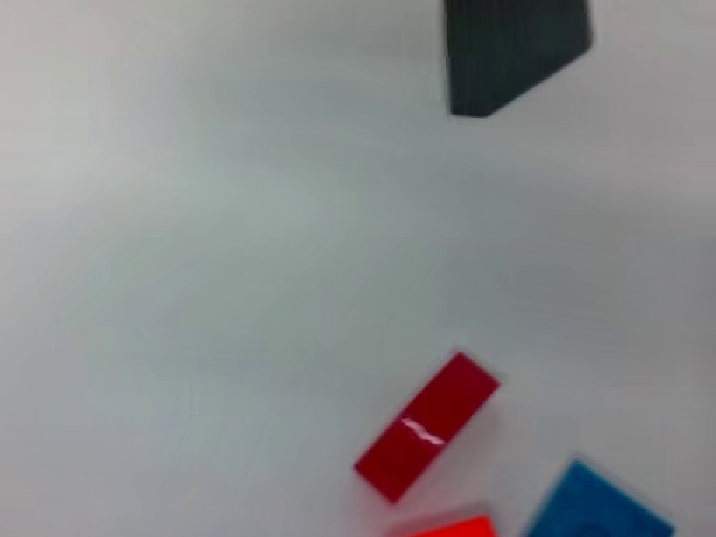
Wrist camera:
### How wide is the dark red block located at (428, 425), for grasping purposes?
about 15 millimetres

### longest dimension the dark red block located at (428, 425)
about 47 millimetres

### Could you estimate how far the dark red block located at (428, 425) is from the camera?
about 239 millimetres

